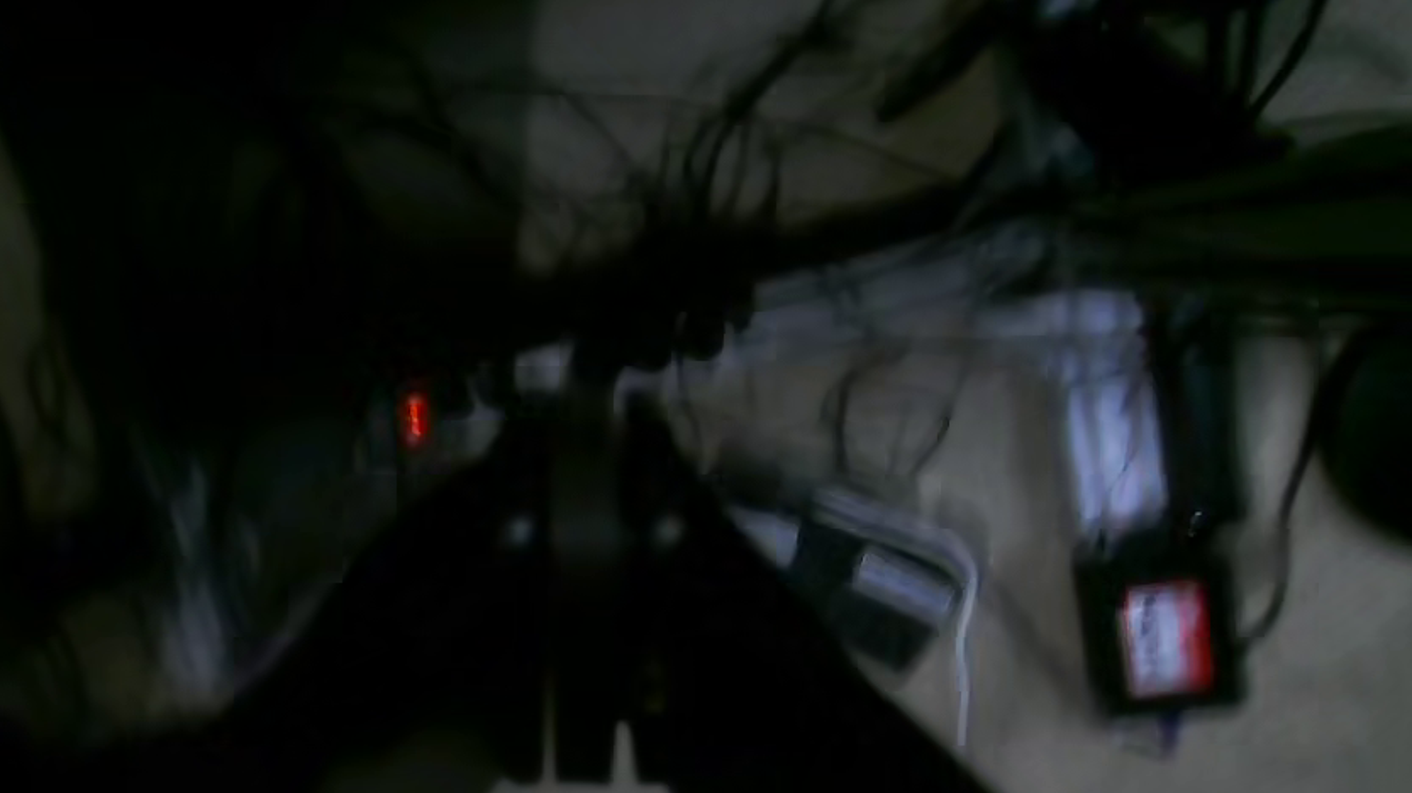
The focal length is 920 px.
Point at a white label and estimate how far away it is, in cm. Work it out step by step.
Location: (1165, 609)
Edges: (1160, 585), (1172, 695)
Apparent size = sqrt((1172 - 1160)^2 + (695 - 585)^2) = 111 px
Physical size ≈ 8.5 cm
Depth = focal length * physical size / apparent size = 920 * 8.5 / 111 = 70.5 cm
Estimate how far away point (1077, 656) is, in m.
0.784
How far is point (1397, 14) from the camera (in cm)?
65.6
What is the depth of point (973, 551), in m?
0.784
